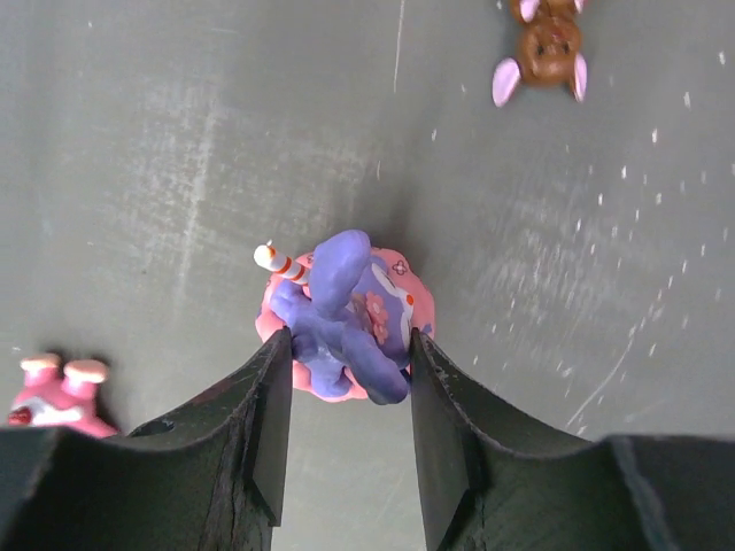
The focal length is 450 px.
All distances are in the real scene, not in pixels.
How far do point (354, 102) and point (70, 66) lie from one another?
0.117m

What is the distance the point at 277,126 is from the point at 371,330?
0.298 feet

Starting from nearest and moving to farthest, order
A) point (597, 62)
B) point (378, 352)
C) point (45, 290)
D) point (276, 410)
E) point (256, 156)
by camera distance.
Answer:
point (276, 410)
point (378, 352)
point (597, 62)
point (256, 156)
point (45, 290)

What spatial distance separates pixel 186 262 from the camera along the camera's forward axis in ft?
0.636

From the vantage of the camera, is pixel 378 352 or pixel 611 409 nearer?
pixel 378 352

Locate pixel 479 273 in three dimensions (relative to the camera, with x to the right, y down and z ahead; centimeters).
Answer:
(4.4, -0.2, 17.9)

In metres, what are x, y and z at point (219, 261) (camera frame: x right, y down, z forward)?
(-0.063, -0.008, 0.192)

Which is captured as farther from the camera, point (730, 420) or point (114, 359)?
point (114, 359)

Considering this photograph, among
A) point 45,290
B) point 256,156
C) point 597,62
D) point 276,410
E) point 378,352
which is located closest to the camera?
point 276,410

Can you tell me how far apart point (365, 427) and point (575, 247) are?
11.7 cm

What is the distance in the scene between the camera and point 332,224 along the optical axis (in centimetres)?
18.1

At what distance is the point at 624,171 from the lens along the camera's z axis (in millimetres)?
162

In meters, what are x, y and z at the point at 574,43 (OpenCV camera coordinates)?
(0.064, -0.073, 0.137)

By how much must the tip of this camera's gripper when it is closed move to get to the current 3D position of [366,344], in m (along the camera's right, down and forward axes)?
(0.004, -0.001, -0.019)

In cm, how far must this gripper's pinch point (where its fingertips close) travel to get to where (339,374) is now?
1.3

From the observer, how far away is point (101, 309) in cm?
20.5

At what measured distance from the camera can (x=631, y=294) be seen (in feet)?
0.566

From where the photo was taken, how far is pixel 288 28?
0.165m

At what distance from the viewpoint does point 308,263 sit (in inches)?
6.74

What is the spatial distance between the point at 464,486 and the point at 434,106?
13.8 cm

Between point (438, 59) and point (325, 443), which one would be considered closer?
point (438, 59)

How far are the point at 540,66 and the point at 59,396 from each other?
0.759 feet

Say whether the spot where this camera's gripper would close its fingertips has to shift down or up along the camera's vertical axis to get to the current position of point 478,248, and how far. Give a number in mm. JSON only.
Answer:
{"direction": "up", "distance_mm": 32}

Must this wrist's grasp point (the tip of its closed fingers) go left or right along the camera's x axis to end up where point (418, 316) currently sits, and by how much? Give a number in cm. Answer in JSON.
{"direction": "right", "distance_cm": 2.1}

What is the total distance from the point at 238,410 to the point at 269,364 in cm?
2.8

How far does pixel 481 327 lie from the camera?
0.603 feet

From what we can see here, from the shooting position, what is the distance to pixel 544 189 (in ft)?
0.549
